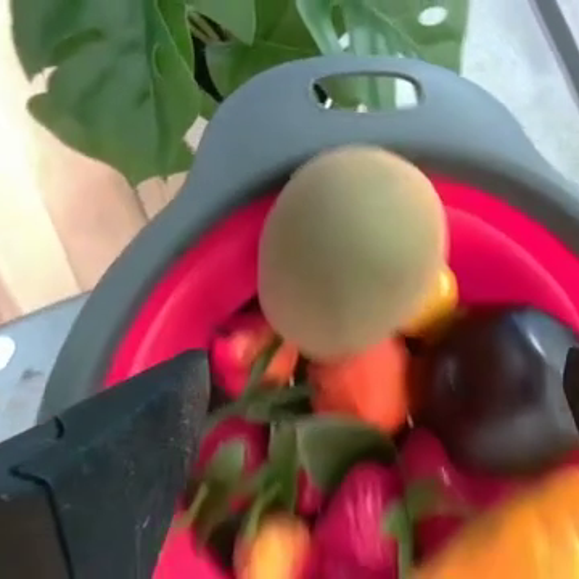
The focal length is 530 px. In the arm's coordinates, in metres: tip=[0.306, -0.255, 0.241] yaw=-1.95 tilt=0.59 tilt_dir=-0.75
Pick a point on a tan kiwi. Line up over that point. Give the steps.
Tan kiwi: pixel (351, 258)
Going straight down, the gripper lands at: (326, 379)
Gap right in the picture: about -0.007 m, ignoring height (the point only appears right of the landing spot because of the viewpoint)
Gap up in the picture: about 0.028 m
Picture right, in the arm's axes = (cos(yaw), sin(yaw)) = (cos(-1.95), sin(-1.95)) = (-0.370, -0.929)
Picture up, in the arm's axes = (-sin(yaw), cos(yaw)) = (0.929, -0.370)
Move = gap right * picture right + gap up * picture up = -0.007 * (-0.370, -0.929) + 0.028 * (0.929, -0.370) = (0.029, -0.004) m
Goal = tip + move = (0.306, -0.255) + (0.029, -0.004) = (0.335, -0.259) m
Length of the move = sqrt(0.029^2 + (-0.004)^2) = 0.029 m
Lined up to begin with (within 0.02 m)? 0.029 >= 0.02, so no
